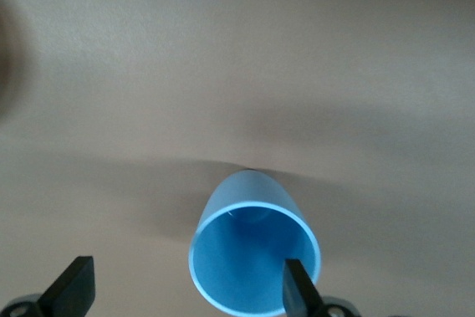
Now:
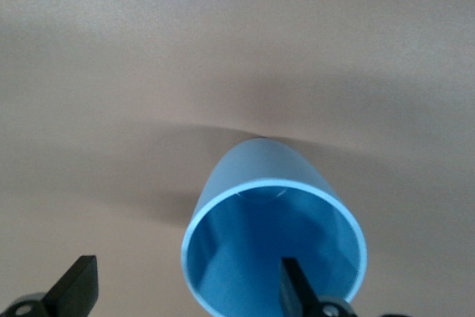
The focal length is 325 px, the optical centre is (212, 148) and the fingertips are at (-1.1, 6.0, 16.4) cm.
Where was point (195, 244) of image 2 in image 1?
[199, 247]
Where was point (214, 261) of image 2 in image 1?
[212, 264]
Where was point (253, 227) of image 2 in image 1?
[242, 241]
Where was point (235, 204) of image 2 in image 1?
[228, 220]
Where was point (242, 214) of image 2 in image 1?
[233, 229]
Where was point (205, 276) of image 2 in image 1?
[205, 274]
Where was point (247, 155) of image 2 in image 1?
[239, 183]
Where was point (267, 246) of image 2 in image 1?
[253, 255]
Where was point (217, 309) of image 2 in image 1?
[214, 299]
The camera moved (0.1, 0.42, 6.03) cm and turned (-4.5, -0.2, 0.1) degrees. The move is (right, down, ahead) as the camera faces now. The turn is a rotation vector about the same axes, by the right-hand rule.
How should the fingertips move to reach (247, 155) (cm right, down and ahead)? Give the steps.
Match in image 1: (239, 183)
Lens distortion: small
With the camera's turn undone = (239, 183) rotated by (4.5, 0.2, -0.1) degrees = (240, 157)
Parallax in x = 240 - 247 = -7 px, too small to triangulate
Estimated depth ≈ 18.0 cm
Right of the camera = (x - centre x) × depth / focal length = (247 - 212) × 18.0 / 325 = 1.9 cm
Down from the camera = (y - centre y) × depth / focal length = (155 - 148) × 18.0 / 325 = 0.4 cm
From the fingertips = (right, down, depth) - fingertips = (1.9, 0.4, 18.0) - (-1.1, 6.0, 16.4) = (3.0, -5.6, 1.6) cm
Between the fingers? no
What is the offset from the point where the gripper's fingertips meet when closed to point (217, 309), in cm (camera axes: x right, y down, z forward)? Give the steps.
Match in image 1: (214, 299)
Lens distortion: small
With the camera's turn undone = (214, 299) rotated by (4.5, 0.2, -0.1) degrees = (215, 269)
Parallax in y = 269 - 309 = -40 px
Pixels from centre = 269 - 148 = 121 px
Depth = (focal length × move down - pixels from centre × move ahead) / parallax = (325 × 0.42 - 121 × 6.03) / (-40) = (136.5 - 729.63) / (-40) = -593.13 / (-40) = 14.8 cm
Right of the camera = (x - centre x) × depth / focal length = (217 - 212) × 14.8 / 325 = 0.2 cm
Down from the camera = (y - centre y) × depth / focal length = (309 - 148) × 14.8 / 325 = 7.3 cm
From the fingertips = (right, down, depth) - fingertips = (0.2, 7.3, 14.8) - (-1.1, 6.0, 16.4) = (1.3, 1.3, -1.6) cm
Between the fingers? maybe
